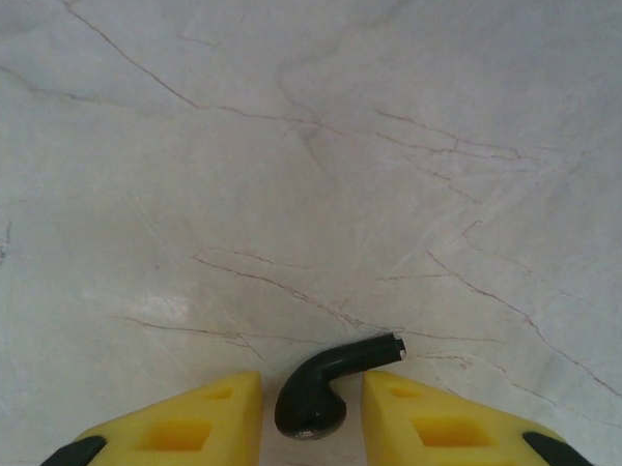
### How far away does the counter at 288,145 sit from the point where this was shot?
Approx. 3.3 inches

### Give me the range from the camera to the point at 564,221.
Approx. 3.4 inches

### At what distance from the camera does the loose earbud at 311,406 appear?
Approx. 3.4 inches

